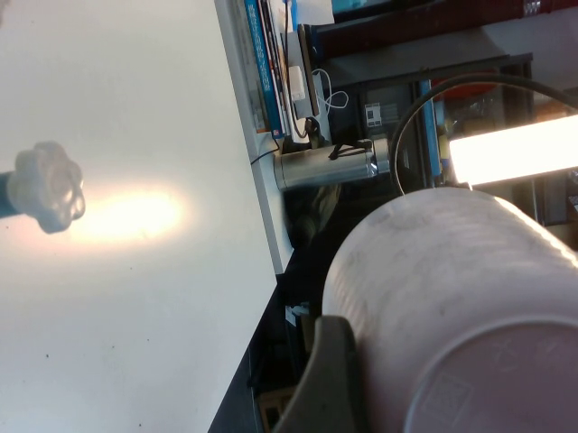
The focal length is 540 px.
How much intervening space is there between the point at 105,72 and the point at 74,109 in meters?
0.08

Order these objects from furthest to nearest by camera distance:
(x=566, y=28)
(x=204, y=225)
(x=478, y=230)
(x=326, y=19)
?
(x=566, y=28)
(x=326, y=19)
(x=204, y=225)
(x=478, y=230)

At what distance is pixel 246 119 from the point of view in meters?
0.97

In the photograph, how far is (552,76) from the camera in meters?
2.46

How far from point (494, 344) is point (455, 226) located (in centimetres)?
3.8

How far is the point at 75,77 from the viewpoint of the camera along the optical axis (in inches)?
19.58

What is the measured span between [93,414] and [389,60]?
7.951 feet

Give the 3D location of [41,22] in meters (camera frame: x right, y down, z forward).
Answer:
(-0.205, -0.170, 0.463)

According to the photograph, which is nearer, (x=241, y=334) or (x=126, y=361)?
(x=126, y=361)

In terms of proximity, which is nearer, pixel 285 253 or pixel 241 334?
pixel 241 334

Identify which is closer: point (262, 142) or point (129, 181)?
point (129, 181)

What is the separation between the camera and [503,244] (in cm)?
11.0

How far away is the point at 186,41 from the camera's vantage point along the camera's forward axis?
2.566 feet

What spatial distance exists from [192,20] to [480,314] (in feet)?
2.68

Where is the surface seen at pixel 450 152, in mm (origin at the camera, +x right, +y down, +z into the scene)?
(408, -176, 1357)

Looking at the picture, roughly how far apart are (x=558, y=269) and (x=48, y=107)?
1.444 feet

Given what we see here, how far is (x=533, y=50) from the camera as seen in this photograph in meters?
2.48

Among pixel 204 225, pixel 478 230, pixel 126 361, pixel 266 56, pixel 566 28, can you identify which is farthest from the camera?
pixel 566 28

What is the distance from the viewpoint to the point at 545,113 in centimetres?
223.5

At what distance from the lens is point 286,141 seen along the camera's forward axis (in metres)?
1.08

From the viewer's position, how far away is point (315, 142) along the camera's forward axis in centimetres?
118.4

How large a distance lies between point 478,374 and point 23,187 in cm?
14.9

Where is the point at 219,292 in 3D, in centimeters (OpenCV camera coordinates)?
(-9.1, 9.4, 74.2)
